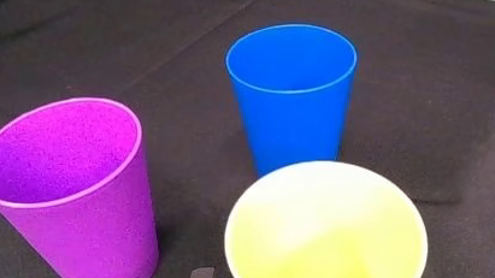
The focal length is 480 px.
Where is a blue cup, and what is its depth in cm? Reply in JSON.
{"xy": [292, 72], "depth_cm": 27.6}
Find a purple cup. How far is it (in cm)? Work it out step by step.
Location: (64, 172)
Opposite edges: (21, 115), (157, 257)
Size in the image = √((157 − 21)² + (257 − 115)²) = 197 px
Physical size ≈ 9.0 cm
Distance = focal length × physical size ÷ size in the image = 480 × 9.0 ÷ 197 = 21.9 cm
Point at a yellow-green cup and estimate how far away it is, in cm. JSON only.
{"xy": [326, 244], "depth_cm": 18.4}
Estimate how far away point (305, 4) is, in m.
0.461
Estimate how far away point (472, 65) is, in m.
0.369
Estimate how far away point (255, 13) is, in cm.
44.9
